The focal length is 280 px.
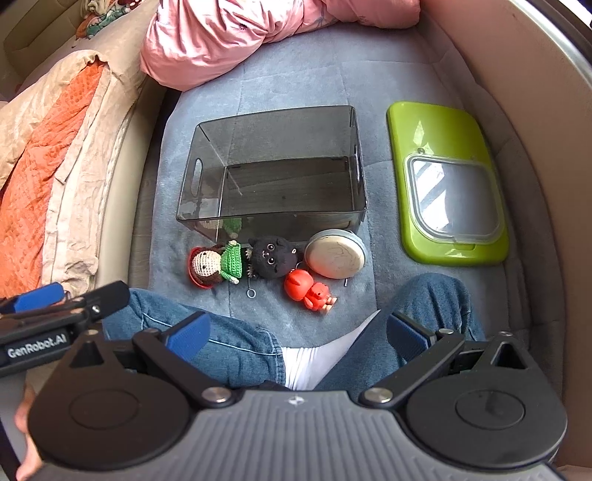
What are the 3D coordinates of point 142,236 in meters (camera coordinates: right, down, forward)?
(-0.594, -0.058, 0.922)

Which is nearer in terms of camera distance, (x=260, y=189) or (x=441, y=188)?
(x=441, y=188)

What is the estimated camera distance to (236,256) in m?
0.46

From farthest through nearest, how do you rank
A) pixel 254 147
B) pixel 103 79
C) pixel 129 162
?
pixel 129 162
pixel 103 79
pixel 254 147

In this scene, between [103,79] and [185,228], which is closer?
[185,228]

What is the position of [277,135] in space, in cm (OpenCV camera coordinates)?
(-4.3, -22.4, 49.7)

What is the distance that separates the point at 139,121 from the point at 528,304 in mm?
1362

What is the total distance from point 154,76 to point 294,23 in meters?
0.44

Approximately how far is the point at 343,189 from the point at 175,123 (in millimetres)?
494

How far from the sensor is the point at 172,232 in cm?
54.2

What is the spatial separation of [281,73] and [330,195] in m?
0.41

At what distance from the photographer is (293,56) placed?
0.66 meters

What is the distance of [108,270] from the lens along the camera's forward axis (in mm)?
735

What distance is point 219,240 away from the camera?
1.644ft

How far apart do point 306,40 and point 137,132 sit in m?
0.73

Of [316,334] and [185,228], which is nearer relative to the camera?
[316,334]

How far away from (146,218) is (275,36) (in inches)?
31.11

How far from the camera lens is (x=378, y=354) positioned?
1.110 ft

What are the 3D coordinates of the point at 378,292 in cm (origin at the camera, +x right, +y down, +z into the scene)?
(13.7, 7.0, 46.5)

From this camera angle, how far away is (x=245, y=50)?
58.5 centimetres

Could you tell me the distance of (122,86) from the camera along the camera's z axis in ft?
2.41

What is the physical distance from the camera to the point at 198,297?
500mm

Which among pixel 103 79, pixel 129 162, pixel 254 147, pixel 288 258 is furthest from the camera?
pixel 129 162
